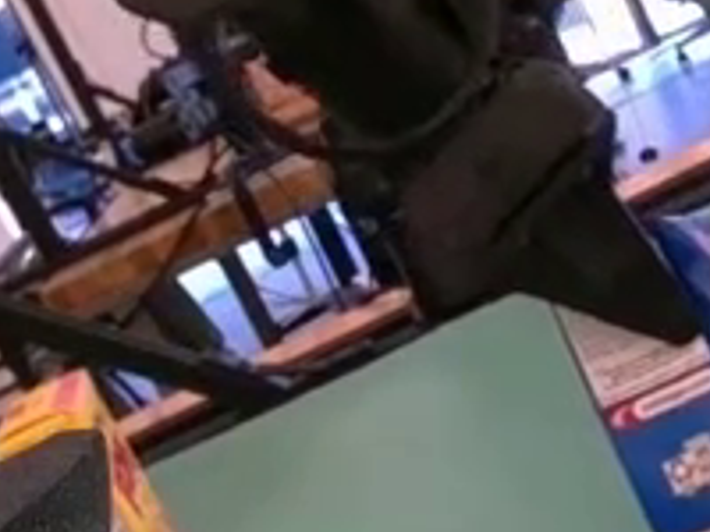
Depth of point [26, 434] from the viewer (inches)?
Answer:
Estimated at 21.6 in.
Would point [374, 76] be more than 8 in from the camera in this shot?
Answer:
Yes.
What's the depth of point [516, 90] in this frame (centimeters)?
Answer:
Close to 30.3 cm.
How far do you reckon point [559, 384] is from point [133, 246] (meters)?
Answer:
Roughly 1.441 m.
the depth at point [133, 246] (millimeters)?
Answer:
It's about 1976 mm away.
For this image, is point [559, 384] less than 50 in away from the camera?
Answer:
Yes.
